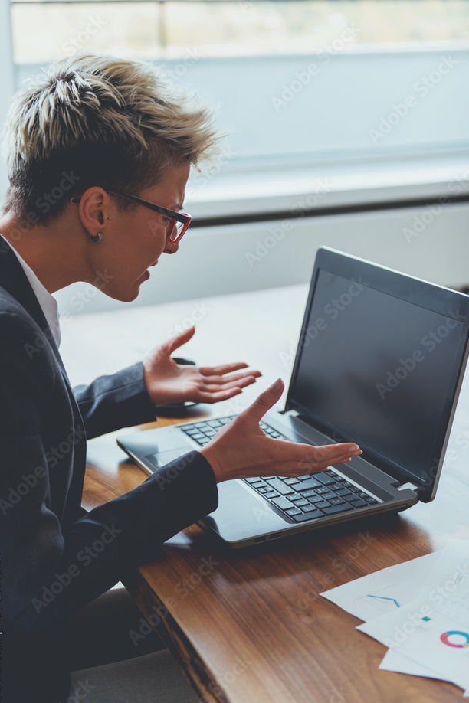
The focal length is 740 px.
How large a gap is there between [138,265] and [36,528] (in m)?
0.47

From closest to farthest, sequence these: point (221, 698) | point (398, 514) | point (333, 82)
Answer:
point (221, 698) → point (398, 514) → point (333, 82)

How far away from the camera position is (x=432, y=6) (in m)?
3.15

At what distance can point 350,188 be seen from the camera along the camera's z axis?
2608 millimetres

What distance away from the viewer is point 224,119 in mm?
2789

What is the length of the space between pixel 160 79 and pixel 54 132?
192 mm

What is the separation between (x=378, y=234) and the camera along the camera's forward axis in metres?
2.68

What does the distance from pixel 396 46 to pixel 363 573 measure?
2.76 meters

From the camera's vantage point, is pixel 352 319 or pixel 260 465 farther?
pixel 352 319

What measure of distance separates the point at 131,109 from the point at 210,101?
8.1 inches

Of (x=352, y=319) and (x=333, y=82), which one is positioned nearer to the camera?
(x=352, y=319)

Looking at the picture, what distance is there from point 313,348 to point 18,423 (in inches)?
22.7

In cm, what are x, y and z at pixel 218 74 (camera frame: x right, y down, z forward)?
(-6, -104, 277)

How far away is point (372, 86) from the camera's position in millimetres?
3081

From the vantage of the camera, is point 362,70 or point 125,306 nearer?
point 125,306

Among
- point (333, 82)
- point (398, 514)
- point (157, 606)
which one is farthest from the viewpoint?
point (333, 82)

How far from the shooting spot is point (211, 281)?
245cm

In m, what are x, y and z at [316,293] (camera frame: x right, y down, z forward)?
(0.14, -0.10, 1.24)

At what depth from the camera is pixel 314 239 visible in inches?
102

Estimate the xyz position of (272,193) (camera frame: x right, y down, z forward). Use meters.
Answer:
(0.13, -0.54, 2.52)

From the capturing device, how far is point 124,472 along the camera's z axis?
1160mm

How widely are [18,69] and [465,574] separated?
2.10 meters

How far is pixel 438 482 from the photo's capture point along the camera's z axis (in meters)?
1.04
